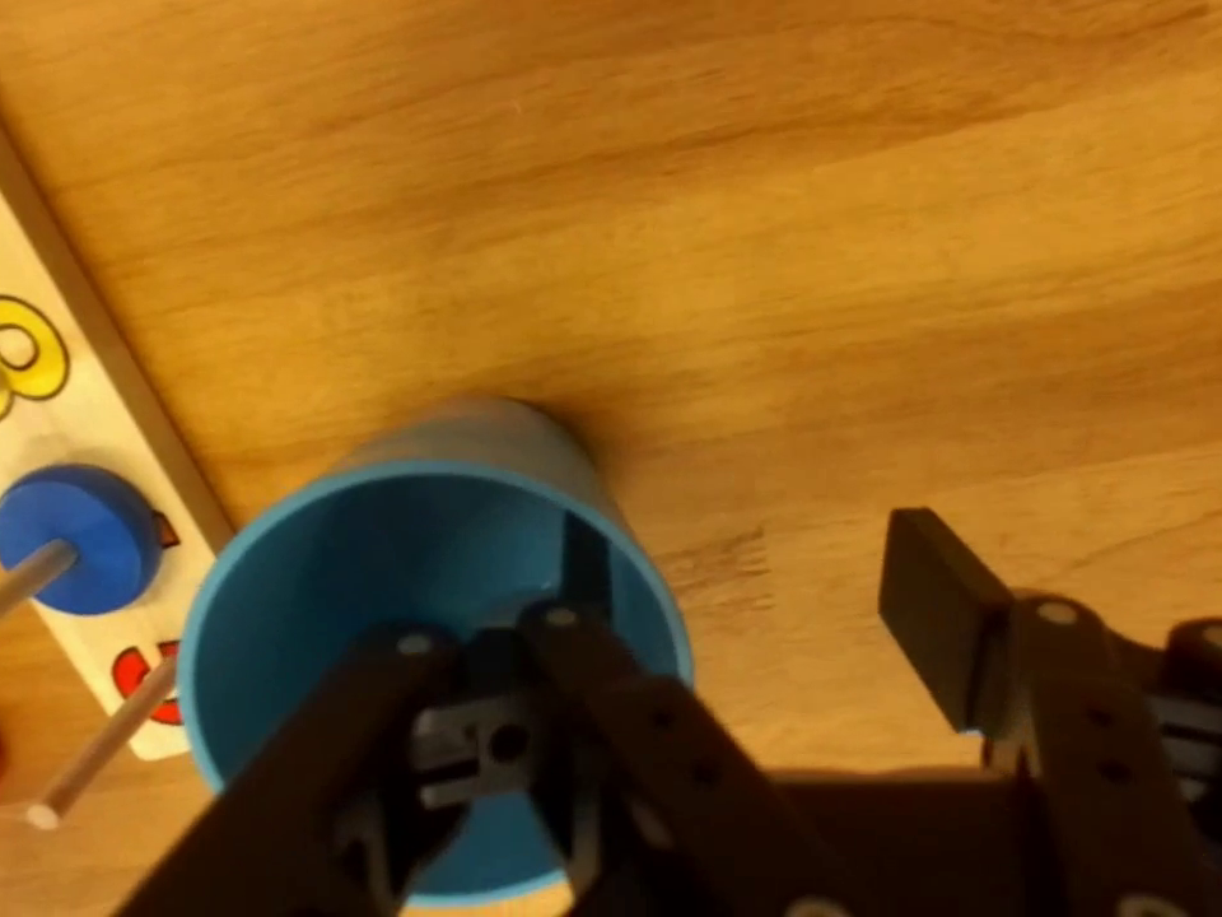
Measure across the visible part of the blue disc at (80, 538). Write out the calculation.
True size ≈ 3.7 cm
Opposite edges: (21, 479), (138, 596)
Size in pixels = √((138 − 21)² + (596 − 479)²) = 165 px
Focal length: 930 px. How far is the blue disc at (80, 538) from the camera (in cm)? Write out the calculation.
Depth = focal length × true size ÷ size in pixels = 930 × 3.7 ÷ 165 = 20.9 cm
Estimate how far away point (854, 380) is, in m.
0.204
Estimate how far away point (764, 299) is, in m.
0.200
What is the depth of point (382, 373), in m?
0.217
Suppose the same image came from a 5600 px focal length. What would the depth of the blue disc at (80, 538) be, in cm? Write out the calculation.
Depth = focal length × true size ÷ size in pixels = 5600 × 3.7 ÷ 165 = 125.6 cm
